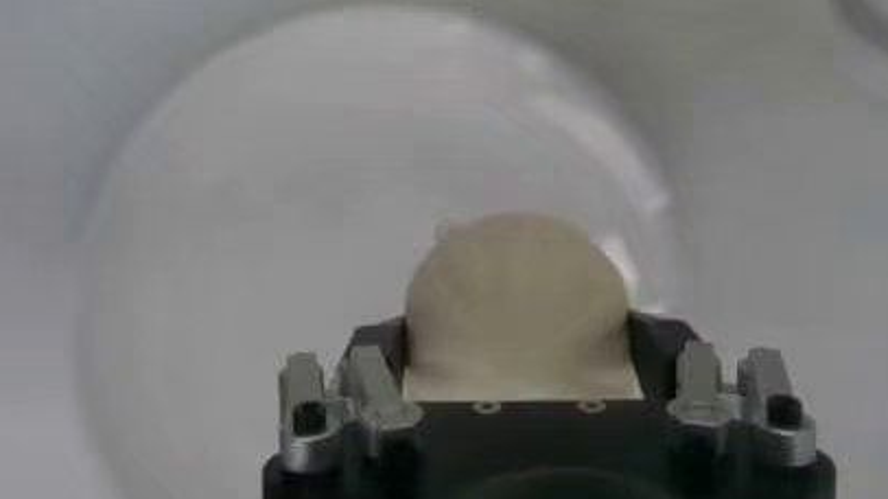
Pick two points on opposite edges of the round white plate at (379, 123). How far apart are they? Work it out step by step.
Real span ≈ 30.3 cm
Opposite edges: (81, 401), (592, 88)
Span in pixels = √((592 - 81)² + (401 - 88)²) = 599 px
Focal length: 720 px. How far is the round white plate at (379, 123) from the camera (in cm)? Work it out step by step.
Depth = focal length × real span / span in pixels = 720 × 30.3 / 599 = 36.4 cm
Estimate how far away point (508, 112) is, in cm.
39.8
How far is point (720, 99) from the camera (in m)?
0.440
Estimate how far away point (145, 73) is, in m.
0.366
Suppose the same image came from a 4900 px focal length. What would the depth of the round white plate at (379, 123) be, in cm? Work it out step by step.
Depth = focal length × real span / span in pixels = 4900 × 30.3 / 599 = 247.9 cm
